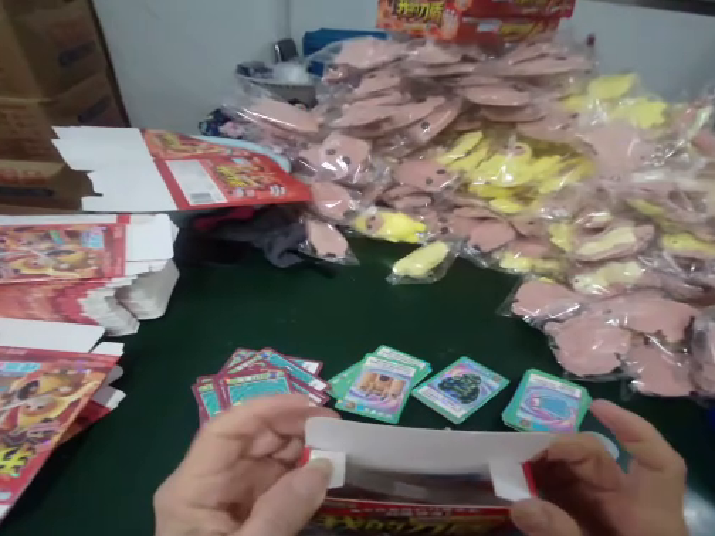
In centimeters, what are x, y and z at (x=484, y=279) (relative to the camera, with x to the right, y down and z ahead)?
(17.5, 2.2, 61.3)

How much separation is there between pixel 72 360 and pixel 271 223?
13.94 inches

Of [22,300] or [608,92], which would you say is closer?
[22,300]

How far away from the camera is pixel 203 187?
576 millimetres

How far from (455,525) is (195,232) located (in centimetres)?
53.6

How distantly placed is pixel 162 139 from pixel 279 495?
2.429ft

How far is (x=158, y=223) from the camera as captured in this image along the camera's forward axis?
49.2cm

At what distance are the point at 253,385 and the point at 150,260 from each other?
0.614ft

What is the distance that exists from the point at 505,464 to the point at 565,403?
243 millimetres

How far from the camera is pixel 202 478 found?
6.57 inches

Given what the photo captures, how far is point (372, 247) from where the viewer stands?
0.678 metres

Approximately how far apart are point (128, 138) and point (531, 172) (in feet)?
1.966

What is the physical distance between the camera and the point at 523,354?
475 millimetres

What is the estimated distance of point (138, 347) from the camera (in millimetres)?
431

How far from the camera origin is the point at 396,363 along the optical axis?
0.428m

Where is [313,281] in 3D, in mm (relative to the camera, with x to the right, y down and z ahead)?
(-53, 24, 563)

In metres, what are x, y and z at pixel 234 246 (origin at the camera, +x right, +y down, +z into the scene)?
(-0.160, -0.034, 0.602)

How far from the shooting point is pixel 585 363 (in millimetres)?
432

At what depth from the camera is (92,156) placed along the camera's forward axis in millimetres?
641
